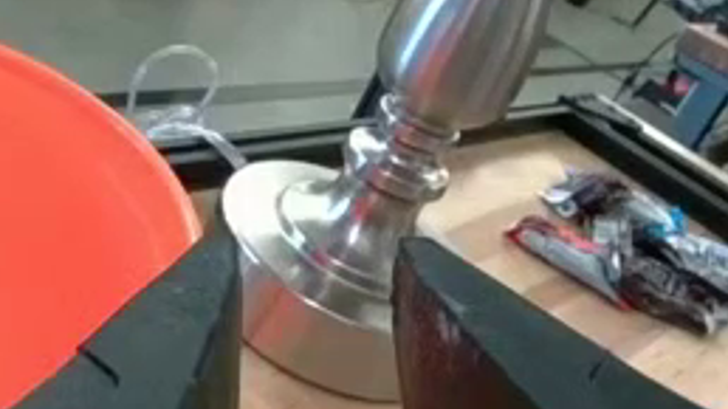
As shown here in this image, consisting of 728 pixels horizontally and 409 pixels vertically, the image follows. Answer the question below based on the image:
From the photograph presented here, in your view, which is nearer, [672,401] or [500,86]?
[672,401]

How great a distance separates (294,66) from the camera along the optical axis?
325.8 cm

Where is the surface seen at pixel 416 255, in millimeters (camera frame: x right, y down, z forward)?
(5, 5, 101)

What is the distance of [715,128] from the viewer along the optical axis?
1900 millimetres

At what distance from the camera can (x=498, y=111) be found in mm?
368

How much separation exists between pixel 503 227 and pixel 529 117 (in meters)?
0.202

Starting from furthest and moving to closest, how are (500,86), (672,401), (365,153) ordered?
(365,153), (500,86), (672,401)

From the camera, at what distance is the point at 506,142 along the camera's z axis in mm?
707

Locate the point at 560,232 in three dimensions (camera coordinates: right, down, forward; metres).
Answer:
(0.119, 0.016, 0.589)

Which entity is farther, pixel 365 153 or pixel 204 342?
pixel 365 153

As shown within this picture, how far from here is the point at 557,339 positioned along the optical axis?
0.266ft

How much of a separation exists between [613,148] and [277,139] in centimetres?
38.3

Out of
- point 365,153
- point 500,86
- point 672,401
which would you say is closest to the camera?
point 672,401

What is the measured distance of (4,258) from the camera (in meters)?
0.253

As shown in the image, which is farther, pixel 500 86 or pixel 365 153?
pixel 365 153

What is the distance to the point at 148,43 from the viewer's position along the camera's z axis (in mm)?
2884

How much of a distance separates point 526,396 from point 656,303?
1.714ft

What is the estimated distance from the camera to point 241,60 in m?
3.081

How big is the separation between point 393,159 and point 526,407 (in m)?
0.310

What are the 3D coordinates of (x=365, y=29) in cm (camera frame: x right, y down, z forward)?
(-0.1, -76.2, 395.7)

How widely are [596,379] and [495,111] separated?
0.978ft

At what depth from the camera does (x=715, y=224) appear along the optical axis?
77.3 cm

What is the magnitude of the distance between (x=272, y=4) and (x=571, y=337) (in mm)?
3735
